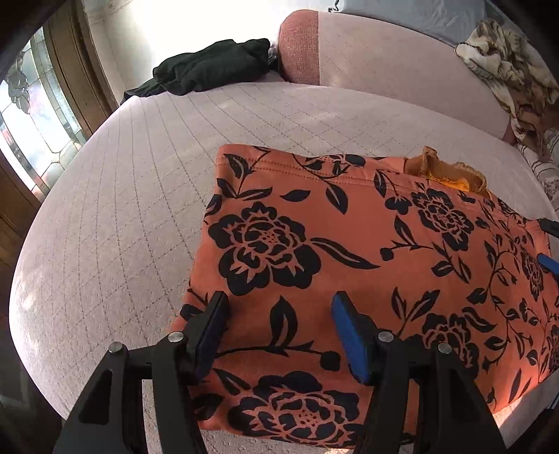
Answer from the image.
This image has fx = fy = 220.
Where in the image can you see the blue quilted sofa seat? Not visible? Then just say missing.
missing
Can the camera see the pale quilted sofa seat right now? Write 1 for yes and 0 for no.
1
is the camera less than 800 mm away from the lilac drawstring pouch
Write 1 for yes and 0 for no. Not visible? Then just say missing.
missing
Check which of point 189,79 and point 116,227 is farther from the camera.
Probably point 189,79.
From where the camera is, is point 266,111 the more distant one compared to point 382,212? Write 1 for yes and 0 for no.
1
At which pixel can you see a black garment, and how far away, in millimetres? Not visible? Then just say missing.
210,72, 327 mm
